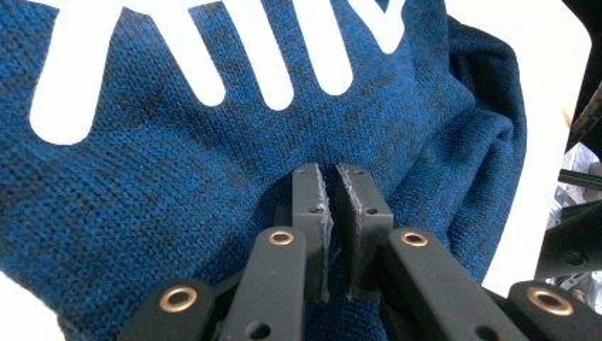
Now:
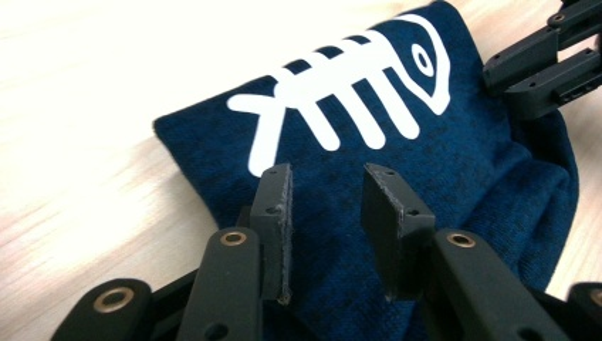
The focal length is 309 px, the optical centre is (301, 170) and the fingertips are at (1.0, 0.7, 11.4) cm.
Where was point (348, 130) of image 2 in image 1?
[240, 73]
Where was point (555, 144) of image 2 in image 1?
[504, 91]
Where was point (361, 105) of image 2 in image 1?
[267, 33]
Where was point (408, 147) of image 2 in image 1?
[325, 108]
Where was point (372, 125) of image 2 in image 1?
[280, 72]
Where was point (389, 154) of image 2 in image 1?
[295, 119]
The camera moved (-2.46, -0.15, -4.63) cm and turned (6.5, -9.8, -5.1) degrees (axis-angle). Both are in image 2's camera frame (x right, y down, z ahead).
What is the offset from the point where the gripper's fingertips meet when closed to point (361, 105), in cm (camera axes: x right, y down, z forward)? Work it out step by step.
In image 1: (267, 33)
Lens distortion: small
With the camera's turn undone = (267, 33) rotated by (-6.5, 9.8, 5.1) degrees = (331, 73)
Disparity in y = 73 − 105 = -32 px
Pixels from centre = 73 − 170 = -97 px
Depth = (focal length × move down − pixels from centre × move ahead) ÷ disparity = (309 × (-0.15) − (-97) × (-4.63)) ÷ (-32) = (-46.35 − 449.11) ÷ (-32) = -495.46 ÷ (-32) = 15.5 cm
Right of the camera = (x − centre x) × depth ÷ focal length = (361 − 301) × 15.5 ÷ 309 = 3.0 cm
Down from the camera = (y − centre y) × depth ÷ focal length = (105 − 170) × 15.5 ÷ 309 = -3.3 cm
Offset = (right, down, depth) − fingertips = (3.0, -3.3, 15.5) − (1.0, 0.7, 11.4) = (2.0, -4.0, 4.1) cm
Between the fingers? no
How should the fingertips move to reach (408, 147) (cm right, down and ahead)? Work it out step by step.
In image 1: (325, 108)
Lens distortion: small
With the camera's turn undone = (325, 108) rotated by (-6.5, 9.8, 5.1) degrees = (383, 147)
Disparity in x = 383 − 408 = -25 px
Pixels from centre = 383 − 301 = 82 px
Depth = (focal length × move right − pixels from centre × move ahead) ÷ disparity = (309 × (-2.46) − 82 × (-4.63)) ÷ (-25) = (-760.14 − (-379.66)) ÷ (-25) = -380.48 ÷ (-25) = 15.2 cm
Right of the camera = (x − centre x) × depth ÷ focal length = (408 − 301) × 15.2 ÷ 309 = 5.3 cm
Down from the camera = (y − centre y) × depth ÷ focal length = (147 − 170) × 15.2 ÷ 309 = -1.1 cm
Offset = (right, down, depth) − fingertips = (5.3, -1.1, 15.2) − (1.0, 0.7, 11.4) = (4.3, -1.8, 3.8) cm
Between the fingers? no
